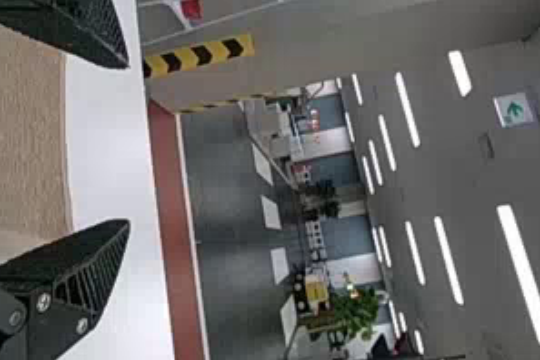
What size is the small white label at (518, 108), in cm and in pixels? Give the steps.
True span: about 23.7 cm
Edges: (498, 113), (530, 106)
Span in pixels = sqrt((530 - 498)^2 + (113 - 106)^2) = 33 px
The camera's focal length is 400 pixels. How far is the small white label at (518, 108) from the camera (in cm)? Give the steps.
Depth = focal length * true span / span in pixels = 400 * 23.7 / 33 = 287.3 cm
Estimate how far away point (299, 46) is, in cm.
241.0
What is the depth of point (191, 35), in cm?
235.7
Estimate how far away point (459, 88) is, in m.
4.32
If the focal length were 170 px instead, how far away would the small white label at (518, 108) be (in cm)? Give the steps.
Depth = focal length * true span / span in pixels = 170 * 23.7 / 33 = 122.1 cm
